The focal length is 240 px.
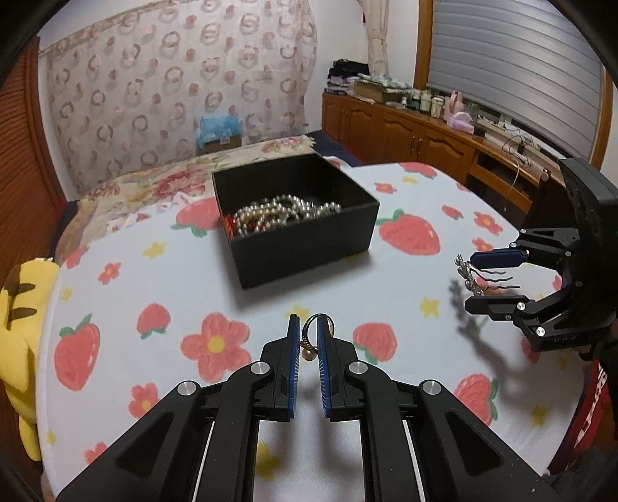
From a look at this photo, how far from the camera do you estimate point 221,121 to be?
158.9 centimetres

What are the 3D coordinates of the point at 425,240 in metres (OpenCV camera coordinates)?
(0.133, -0.025, 0.248)

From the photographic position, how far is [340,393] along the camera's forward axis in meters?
0.069

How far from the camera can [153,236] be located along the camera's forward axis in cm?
24.3

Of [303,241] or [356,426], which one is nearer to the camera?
[356,426]

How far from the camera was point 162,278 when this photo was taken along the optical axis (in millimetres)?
201

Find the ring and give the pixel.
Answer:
(314, 335)

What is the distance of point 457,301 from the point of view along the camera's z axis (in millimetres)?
189

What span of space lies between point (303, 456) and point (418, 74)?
2179 millimetres

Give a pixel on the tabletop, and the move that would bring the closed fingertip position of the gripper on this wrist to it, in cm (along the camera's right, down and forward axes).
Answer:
[185,286], offset (-11.2, -1.3, 6.5)

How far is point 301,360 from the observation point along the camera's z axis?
155mm

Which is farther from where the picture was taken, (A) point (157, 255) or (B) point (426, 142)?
(B) point (426, 142)

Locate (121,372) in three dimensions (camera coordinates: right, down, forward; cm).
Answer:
(-15.1, 8.9, 13.1)

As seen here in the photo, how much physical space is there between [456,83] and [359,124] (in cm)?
87.6

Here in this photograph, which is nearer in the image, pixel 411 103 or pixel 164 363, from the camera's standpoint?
pixel 164 363

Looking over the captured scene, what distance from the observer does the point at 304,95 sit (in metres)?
1.763

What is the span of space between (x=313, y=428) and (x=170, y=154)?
2111 millimetres

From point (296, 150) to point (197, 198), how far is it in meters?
0.628

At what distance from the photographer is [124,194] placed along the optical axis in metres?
0.857
